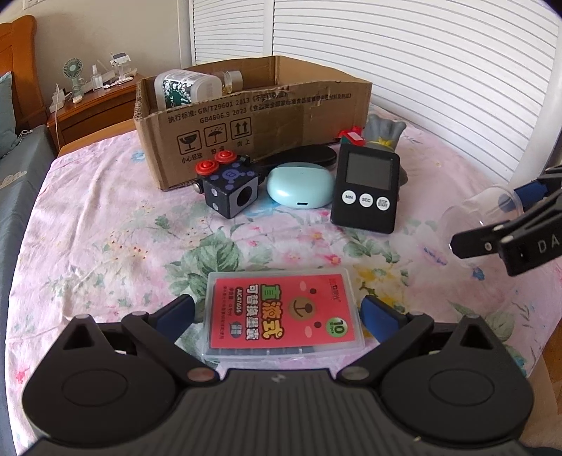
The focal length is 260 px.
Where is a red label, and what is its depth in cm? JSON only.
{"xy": [293, 310], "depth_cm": 14.1}
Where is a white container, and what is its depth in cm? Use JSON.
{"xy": [176, 87], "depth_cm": 24.5}
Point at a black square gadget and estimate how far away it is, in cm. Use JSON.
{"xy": [365, 190], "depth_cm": 19.7}
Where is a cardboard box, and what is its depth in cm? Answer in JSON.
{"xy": [291, 102], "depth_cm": 22.6}
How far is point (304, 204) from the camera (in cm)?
20.6
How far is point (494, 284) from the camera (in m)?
0.159
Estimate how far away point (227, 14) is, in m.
0.782
